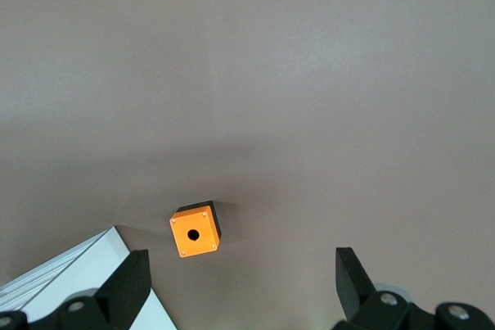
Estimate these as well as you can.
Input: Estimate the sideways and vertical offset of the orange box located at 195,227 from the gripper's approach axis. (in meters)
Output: The alignment correction needed for the orange box located at 195,227 in gripper coordinates is 0.111 m left and 0.152 m down.
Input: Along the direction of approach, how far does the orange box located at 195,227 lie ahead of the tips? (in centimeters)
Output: 40.3 cm ahead.
